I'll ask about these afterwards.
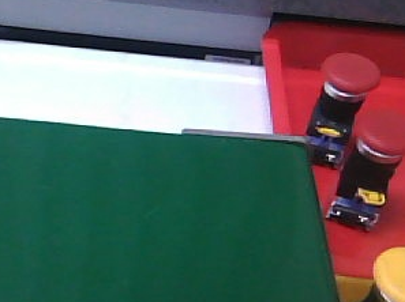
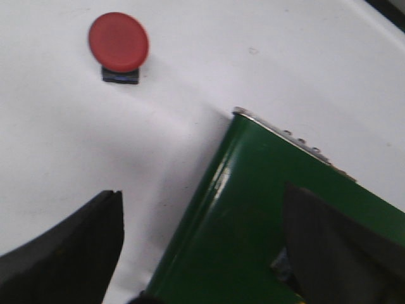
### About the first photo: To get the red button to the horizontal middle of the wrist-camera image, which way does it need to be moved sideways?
Left

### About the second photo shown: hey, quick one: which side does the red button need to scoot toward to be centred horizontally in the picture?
Right

